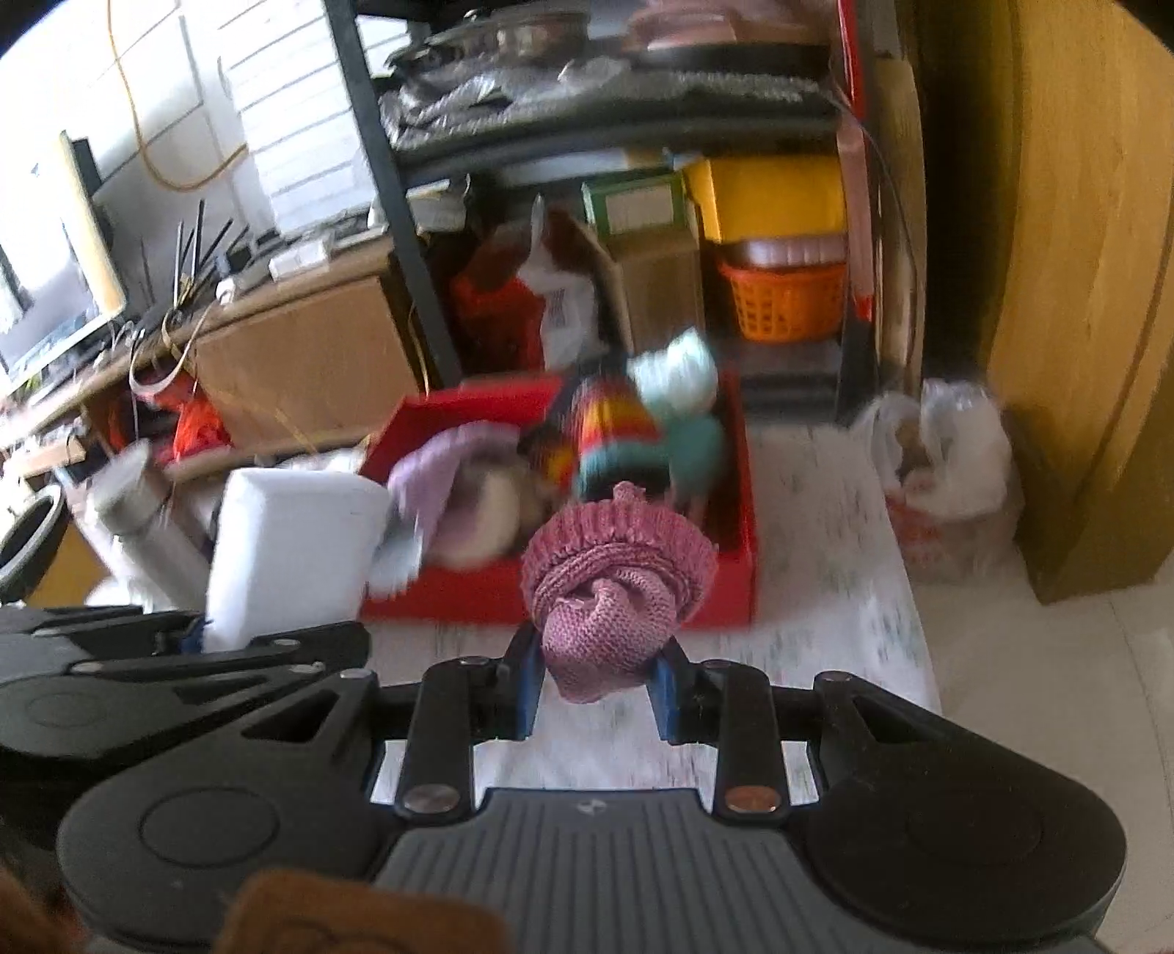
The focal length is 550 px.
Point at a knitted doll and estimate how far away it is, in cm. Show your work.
Pixel: (613, 574)
Endpoints: (546, 663), (665, 507)
Size in the image = sqrt((665 - 546)**2 + (663 - 507)**2) = 196 px
Real size ~ 4.7 cm
Distance from the camera = focal length * real size / size in the image = 550 * 4.7 / 196 = 13.2 cm
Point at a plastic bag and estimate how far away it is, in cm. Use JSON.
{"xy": [952, 508], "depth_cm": 42.5}
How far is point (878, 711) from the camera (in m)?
0.074
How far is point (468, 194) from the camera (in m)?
0.801
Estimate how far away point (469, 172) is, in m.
0.542
